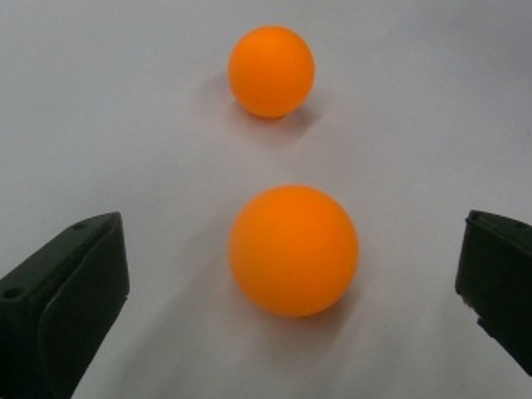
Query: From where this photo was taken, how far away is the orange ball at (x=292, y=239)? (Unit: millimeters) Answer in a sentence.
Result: Looking through the camera, the orange ball at (x=292, y=239) is about 100 millimeters away.
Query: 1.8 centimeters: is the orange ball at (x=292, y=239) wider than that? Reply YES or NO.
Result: YES
